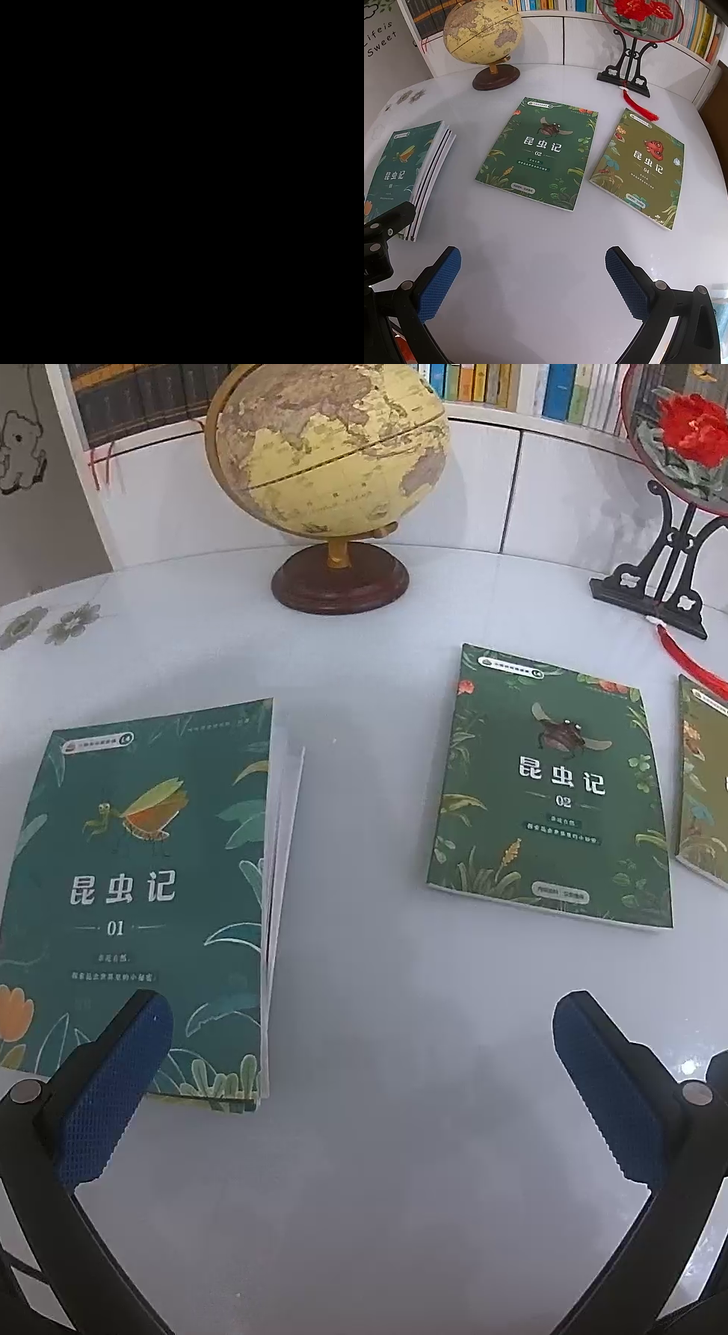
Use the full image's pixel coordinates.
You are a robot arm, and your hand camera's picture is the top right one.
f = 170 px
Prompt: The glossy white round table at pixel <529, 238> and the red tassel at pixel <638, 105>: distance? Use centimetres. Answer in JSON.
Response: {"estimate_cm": 40.0}

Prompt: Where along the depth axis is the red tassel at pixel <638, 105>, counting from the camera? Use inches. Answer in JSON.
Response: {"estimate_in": 14.2}

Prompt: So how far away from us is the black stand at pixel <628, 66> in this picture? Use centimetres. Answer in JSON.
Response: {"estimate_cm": 33.6}

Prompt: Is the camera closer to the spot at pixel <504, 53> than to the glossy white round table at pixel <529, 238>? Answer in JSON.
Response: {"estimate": false}

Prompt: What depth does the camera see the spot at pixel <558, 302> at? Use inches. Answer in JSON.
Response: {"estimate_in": 7.5}

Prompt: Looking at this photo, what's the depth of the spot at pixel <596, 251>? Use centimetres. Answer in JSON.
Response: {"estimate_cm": 22.0}

